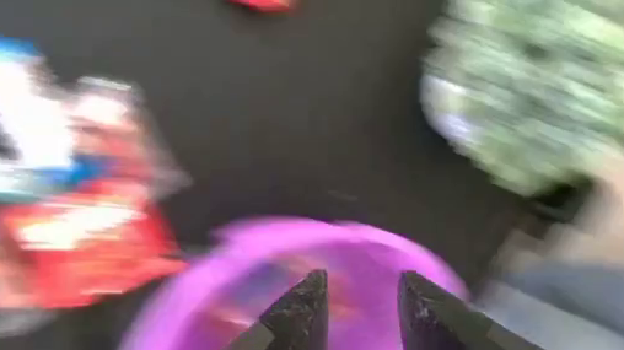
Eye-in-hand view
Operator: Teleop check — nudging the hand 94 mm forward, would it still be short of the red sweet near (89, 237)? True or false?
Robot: True
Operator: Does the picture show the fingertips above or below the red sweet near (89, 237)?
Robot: Below
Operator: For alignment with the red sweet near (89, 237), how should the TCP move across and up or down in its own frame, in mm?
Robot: left by 173 / down by 45
